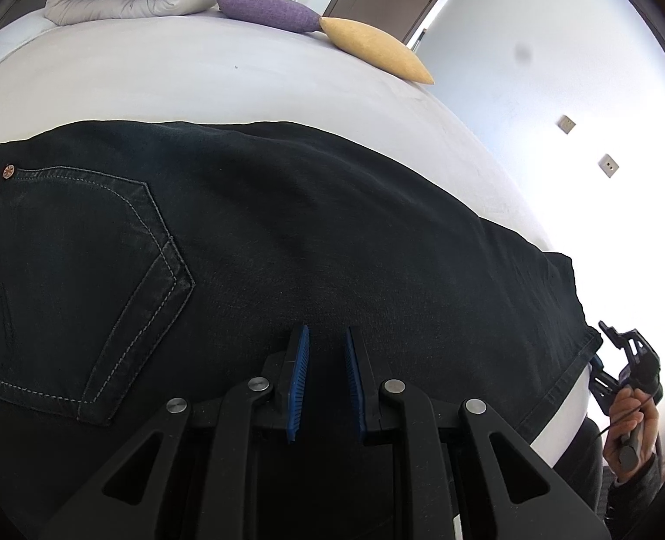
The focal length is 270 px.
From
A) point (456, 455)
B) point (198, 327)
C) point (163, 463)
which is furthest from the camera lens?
point (198, 327)

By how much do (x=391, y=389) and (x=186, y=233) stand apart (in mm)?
122

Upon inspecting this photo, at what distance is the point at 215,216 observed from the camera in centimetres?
13.8

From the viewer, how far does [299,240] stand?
148 millimetres

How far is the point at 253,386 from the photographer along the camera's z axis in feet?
0.26

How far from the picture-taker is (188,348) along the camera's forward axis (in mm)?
110

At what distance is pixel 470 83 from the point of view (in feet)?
5.25

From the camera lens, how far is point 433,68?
2015mm

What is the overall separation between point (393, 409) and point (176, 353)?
0.318ft

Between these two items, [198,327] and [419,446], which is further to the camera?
[198,327]

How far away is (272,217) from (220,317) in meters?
0.06

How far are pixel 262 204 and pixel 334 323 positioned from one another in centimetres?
7.8

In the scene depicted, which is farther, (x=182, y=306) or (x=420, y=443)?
(x=182, y=306)

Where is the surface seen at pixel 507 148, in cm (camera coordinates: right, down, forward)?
(110.9, -76.6, 132.2)

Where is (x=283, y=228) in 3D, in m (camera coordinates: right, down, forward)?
(-0.027, -0.023, 0.148)

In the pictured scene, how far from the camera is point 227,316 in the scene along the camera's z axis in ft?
0.40

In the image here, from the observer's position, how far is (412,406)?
7.1 centimetres

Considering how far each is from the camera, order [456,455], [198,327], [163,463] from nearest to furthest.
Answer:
1. [163,463]
2. [456,455]
3. [198,327]

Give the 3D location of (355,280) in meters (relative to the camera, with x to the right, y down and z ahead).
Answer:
(0.013, 0.006, 0.150)

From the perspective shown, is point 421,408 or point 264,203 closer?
point 421,408

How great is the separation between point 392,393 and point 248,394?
0.04 m

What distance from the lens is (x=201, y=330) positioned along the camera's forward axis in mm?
115

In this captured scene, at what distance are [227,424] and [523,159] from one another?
177.4 cm
